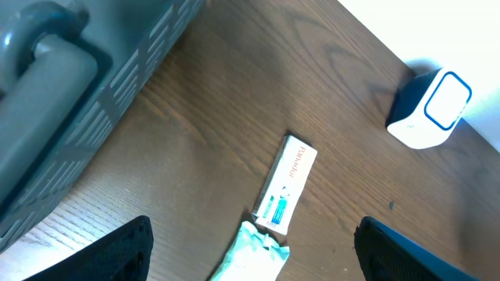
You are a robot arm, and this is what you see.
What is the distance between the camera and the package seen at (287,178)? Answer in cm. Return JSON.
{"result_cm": 35}
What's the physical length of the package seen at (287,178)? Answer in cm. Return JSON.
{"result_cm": 13}
